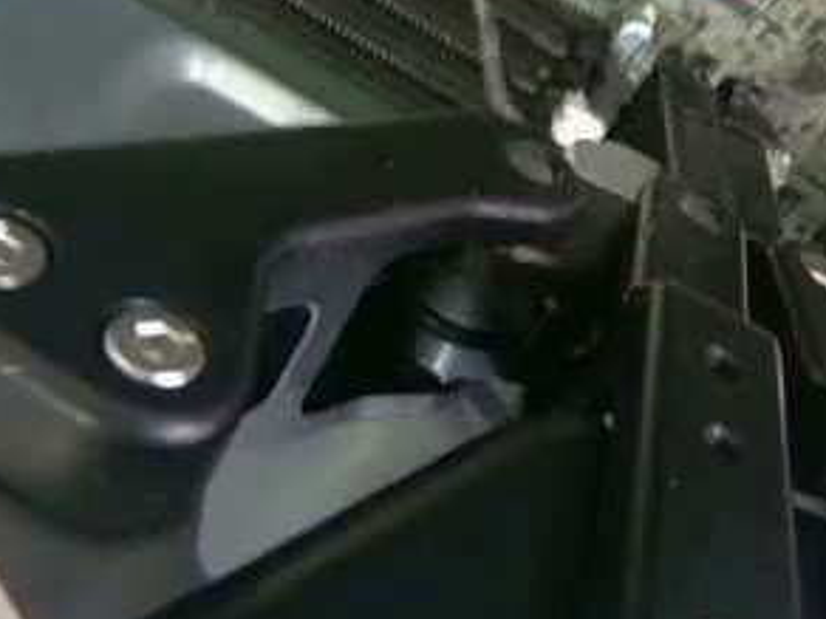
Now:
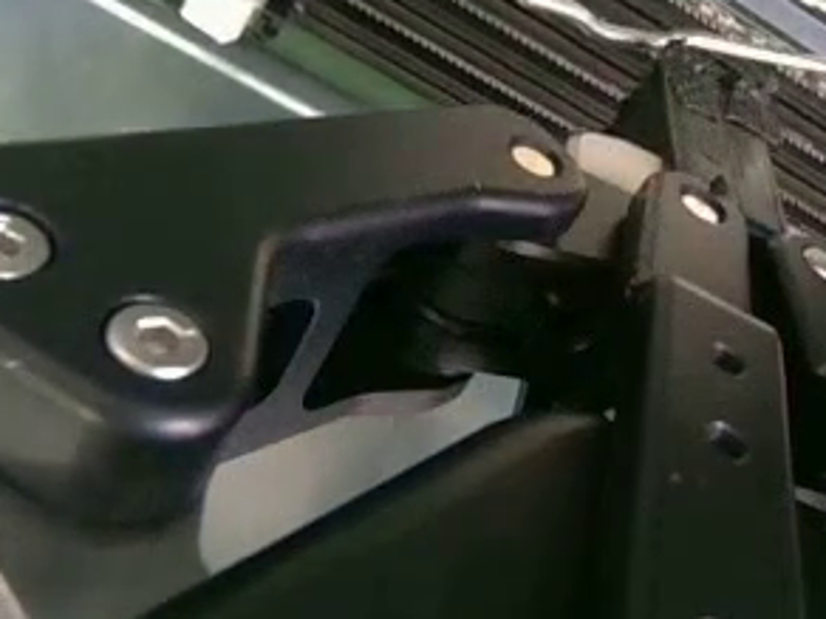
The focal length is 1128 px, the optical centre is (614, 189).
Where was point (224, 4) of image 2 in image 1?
out of view
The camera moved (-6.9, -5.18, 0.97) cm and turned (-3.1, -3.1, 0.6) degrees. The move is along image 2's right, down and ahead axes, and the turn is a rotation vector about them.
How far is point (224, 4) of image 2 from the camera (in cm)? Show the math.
Same point in image 1: out of view, so can't triangulate
Depth ~ 16.5 cm
